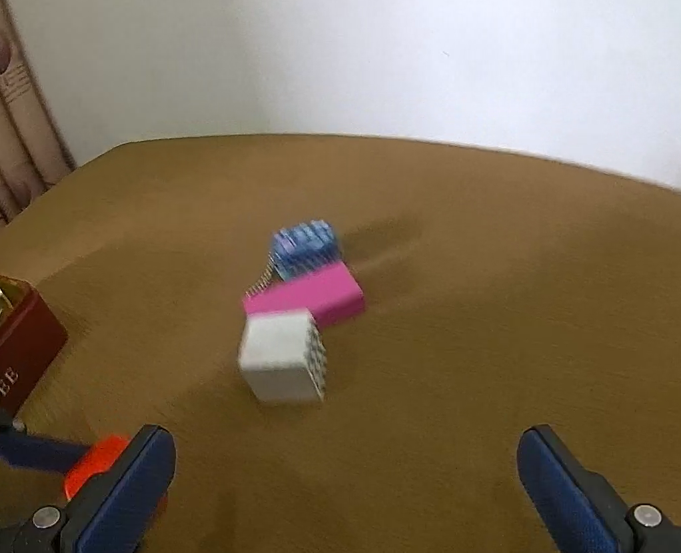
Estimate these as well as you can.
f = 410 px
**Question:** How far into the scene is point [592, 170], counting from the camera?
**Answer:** 0.317 metres.

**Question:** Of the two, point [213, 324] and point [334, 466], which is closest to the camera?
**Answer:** Point [334, 466].

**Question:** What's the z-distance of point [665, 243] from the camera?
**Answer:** 0.231 metres.

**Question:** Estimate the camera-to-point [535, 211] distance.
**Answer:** 0.281 metres.

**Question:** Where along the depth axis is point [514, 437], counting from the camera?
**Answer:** 0.161 metres.

